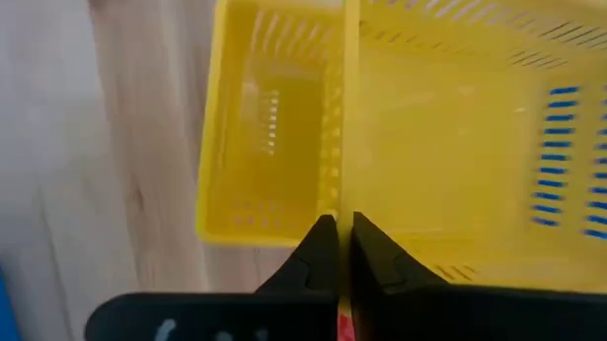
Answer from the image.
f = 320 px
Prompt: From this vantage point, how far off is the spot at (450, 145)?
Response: 213 mm.

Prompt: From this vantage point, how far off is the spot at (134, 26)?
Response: 188 mm.

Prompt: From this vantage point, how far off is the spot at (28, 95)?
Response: 181 mm.

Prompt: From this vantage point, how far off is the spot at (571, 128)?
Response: 216 mm.

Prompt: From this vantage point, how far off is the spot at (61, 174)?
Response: 190 mm.

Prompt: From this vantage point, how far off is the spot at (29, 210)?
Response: 189 mm.

